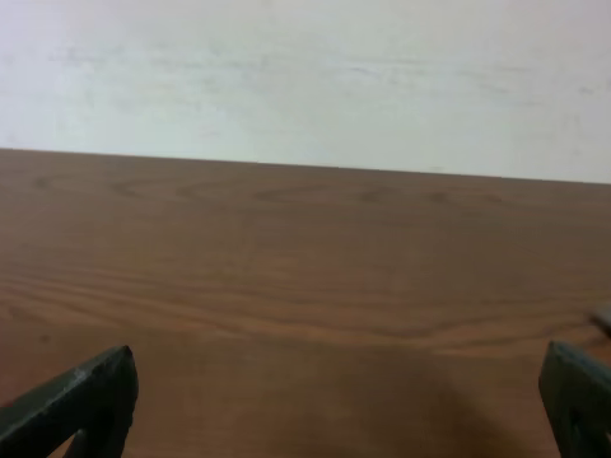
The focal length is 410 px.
how much further is the pale wall at [339, 76] than point [441, 311] from the cam
[centimeters] Spell it out.
Nineteen centimetres
In this picture, how far from the camera is point [574, 26] (centimeters)? Spell it out.
Forty-five centimetres
In three-dimensional space, how far apart are the pale wall at [339, 76] and point [159, 387] (centimeters)? Spell it out.
Forty-two centimetres
Which one is less deep in the scene, point [159, 387] or point [96, 317]?
Point [159, 387]
Out of point [92, 172] and point [334, 435], which one is the farther away?
Point [92, 172]
